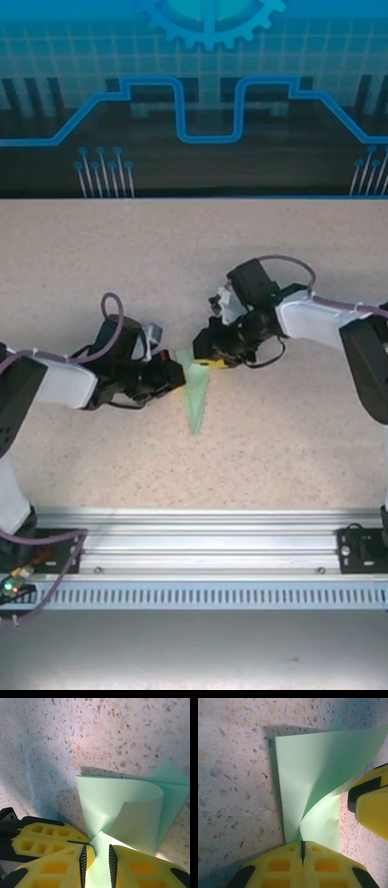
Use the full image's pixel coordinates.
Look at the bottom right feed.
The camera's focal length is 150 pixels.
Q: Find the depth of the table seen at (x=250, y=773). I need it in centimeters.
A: 6.7 cm
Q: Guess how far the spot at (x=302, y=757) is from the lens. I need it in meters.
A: 0.085 m
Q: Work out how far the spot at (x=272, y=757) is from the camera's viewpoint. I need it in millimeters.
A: 74 mm
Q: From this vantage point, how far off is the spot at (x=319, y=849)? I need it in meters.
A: 0.077 m
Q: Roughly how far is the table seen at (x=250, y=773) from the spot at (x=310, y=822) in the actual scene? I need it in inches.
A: 2.0 in
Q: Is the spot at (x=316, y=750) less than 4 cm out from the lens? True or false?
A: false
